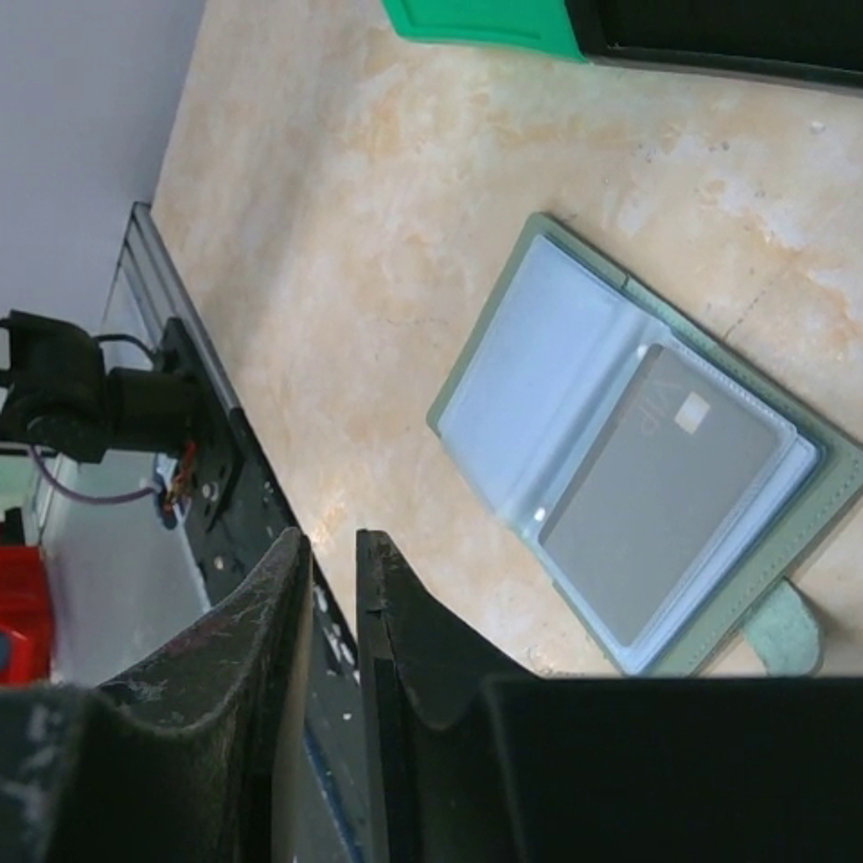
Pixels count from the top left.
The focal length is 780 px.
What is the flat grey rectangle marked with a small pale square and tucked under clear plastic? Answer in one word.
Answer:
Card
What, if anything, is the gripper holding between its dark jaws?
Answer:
Nothing
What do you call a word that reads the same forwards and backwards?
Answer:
A palindrome
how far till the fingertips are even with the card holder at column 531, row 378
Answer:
12.5 cm.
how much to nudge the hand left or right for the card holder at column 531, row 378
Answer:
Right 7.0 cm.
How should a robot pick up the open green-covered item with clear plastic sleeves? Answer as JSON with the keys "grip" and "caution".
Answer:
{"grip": "pinch the green cover gently by its edge", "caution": "avoid tearing or creasing the plastic sleeves"}
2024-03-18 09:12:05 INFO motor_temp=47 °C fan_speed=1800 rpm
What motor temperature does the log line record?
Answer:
The log line records a motor temperature of 47 °C.
